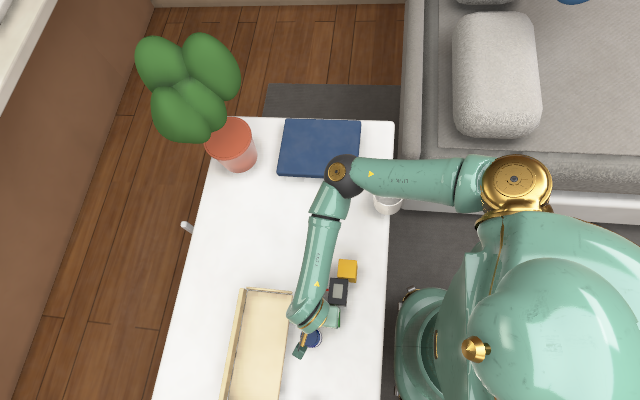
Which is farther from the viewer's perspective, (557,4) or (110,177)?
(110,177)

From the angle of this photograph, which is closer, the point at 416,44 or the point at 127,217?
the point at 416,44

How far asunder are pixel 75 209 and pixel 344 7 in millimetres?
2028

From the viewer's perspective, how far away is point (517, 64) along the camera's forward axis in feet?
4.37

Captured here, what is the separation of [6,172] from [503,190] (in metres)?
2.02

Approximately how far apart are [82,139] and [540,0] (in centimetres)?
238.6

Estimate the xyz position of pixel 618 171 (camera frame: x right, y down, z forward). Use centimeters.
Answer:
(107.5, -10.3, 136.3)

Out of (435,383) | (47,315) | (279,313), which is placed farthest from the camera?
(47,315)

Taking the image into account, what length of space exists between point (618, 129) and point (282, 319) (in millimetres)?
1367

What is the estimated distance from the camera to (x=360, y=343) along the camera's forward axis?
1.02 meters

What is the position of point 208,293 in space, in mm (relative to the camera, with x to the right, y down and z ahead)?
(-331, 278, 1123)

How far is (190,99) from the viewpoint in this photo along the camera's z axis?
89.5 cm

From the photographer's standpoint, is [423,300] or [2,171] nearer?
[423,300]

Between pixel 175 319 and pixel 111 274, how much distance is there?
3.539 feet

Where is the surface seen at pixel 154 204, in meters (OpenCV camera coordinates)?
(-0.911, 0.025, 2.084)

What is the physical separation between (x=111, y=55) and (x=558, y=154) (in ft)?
7.96

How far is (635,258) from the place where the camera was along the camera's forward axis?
47.1cm

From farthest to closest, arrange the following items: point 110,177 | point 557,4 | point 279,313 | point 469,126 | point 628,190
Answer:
1. point 110,177
2. point 557,4
3. point 628,190
4. point 469,126
5. point 279,313

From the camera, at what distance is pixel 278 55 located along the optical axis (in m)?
2.37

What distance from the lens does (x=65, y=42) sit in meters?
1.96

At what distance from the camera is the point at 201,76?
0.89 metres

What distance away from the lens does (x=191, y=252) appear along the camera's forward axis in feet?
3.87

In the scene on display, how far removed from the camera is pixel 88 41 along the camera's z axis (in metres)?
2.11
